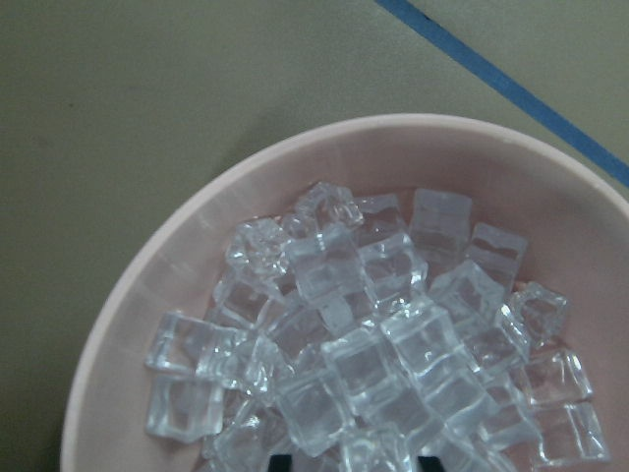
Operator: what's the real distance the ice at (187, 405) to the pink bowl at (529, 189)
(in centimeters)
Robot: Around 14.8 cm
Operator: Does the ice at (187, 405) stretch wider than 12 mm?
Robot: Yes
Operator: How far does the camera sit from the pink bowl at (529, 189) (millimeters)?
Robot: Around 159 mm
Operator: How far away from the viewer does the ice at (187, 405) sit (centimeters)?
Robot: Around 17.2 cm
